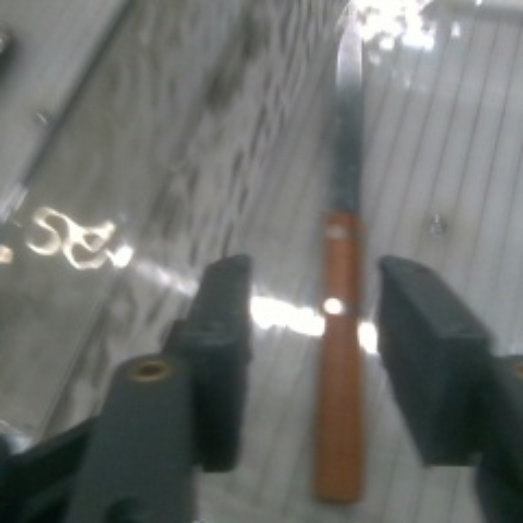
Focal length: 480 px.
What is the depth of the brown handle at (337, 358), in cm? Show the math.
Real size ≈ 1.4 cm
Edge pixels: (321, 358), (360, 358)
Apparent size = 360 - 321 = 39 px
Depth = focal length * real size / apparent size = 480 * 1.4 / 39 = 17.2 cm
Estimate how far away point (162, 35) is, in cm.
16.7
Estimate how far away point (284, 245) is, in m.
0.192
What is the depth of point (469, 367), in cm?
7.1
